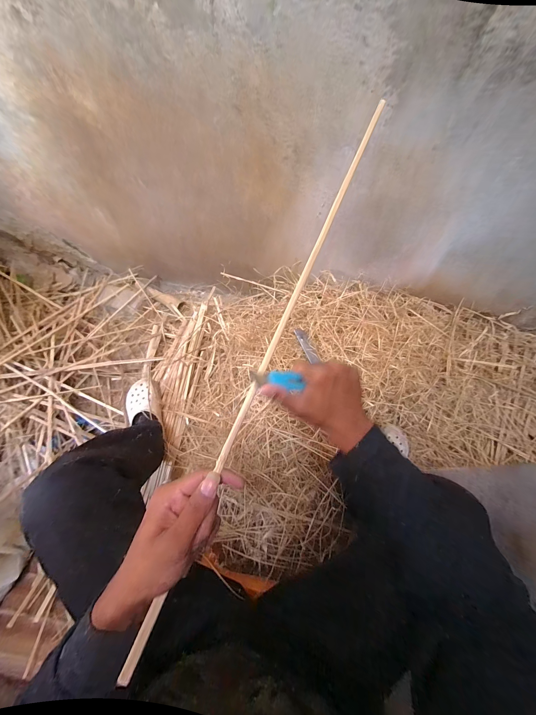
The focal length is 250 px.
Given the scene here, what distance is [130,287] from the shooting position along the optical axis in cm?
114.3

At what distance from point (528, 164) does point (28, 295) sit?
5.322ft

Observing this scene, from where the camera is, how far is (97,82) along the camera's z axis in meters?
0.555

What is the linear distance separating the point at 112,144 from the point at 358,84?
2.053ft

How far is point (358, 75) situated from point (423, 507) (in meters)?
0.720

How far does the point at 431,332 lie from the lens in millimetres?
759

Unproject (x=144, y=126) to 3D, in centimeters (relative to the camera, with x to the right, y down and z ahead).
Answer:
(-30.1, -56.3, 61.1)

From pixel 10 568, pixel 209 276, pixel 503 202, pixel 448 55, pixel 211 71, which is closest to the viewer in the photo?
pixel 448 55

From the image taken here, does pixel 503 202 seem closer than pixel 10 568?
Yes

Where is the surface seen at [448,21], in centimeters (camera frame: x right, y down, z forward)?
(27.2, -50.8, 37.9)

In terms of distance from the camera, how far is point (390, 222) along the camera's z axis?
2.228ft

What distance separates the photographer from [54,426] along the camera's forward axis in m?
0.800

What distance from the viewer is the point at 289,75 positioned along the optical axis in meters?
0.469

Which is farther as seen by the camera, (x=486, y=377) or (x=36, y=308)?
(x=36, y=308)

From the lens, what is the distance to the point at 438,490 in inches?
13.38

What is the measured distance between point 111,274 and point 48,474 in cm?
103.3

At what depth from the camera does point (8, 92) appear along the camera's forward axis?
60.9 cm

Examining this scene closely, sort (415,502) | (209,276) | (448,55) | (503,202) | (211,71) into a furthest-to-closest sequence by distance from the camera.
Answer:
(209,276) > (503,202) > (211,71) > (448,55) > (415,502)

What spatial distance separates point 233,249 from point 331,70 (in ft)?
1.655

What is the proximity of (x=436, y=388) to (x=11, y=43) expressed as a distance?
1330mm

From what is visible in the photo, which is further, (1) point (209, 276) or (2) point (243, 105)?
(1) point (209, 276)

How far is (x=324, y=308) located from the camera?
0.839 meters

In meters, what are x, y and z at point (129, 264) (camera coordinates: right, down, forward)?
(-0.619, -0.413, 1.117)
